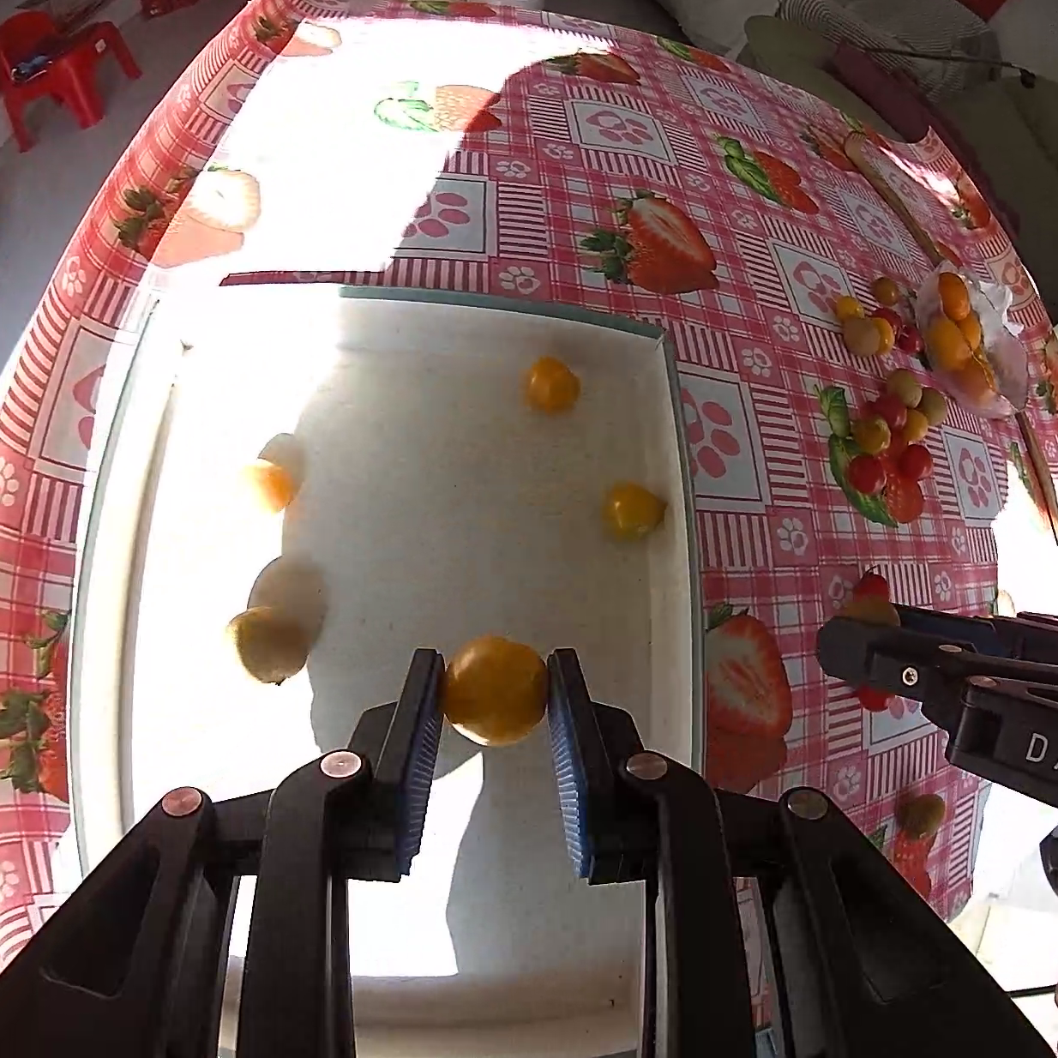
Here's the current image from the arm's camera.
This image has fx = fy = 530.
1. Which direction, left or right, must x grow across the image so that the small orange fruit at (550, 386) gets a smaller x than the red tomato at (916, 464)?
right
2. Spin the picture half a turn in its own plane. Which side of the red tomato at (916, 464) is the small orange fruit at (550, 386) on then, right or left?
right
